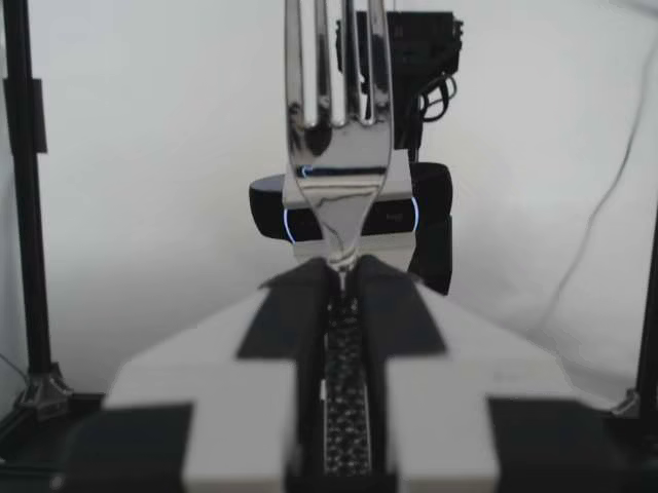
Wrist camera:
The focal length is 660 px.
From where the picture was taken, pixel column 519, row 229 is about 0.848 m away.
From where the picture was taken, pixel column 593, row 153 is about 0.813 m away.
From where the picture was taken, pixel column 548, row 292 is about 0.860 m away.
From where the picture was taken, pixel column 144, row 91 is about 0.825 m away.
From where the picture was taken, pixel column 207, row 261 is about 0.870 m away.
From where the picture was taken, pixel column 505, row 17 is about 0.797 m away.
